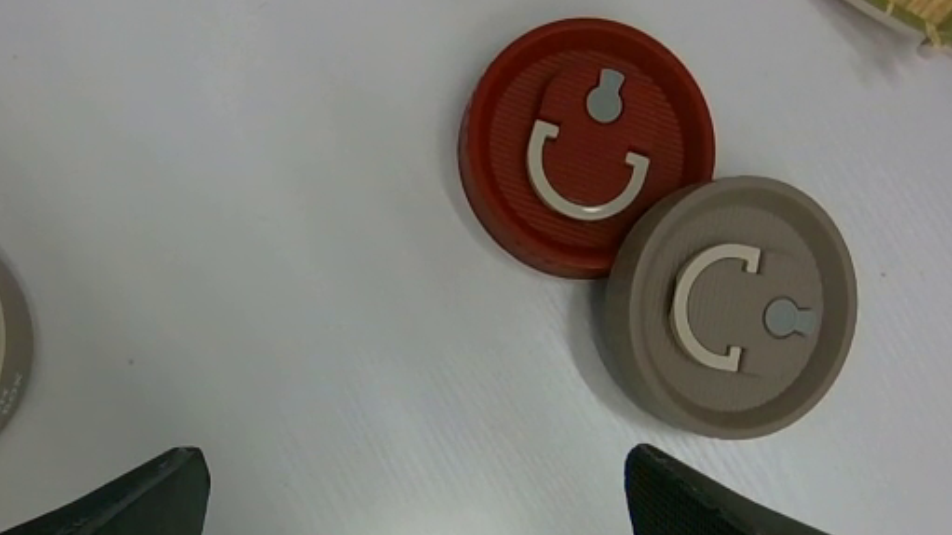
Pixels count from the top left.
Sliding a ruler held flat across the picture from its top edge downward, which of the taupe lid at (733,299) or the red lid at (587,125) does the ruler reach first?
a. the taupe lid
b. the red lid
b
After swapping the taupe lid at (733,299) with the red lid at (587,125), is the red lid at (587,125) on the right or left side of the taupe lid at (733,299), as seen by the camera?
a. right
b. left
a
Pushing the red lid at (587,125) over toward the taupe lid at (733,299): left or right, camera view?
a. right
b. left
a
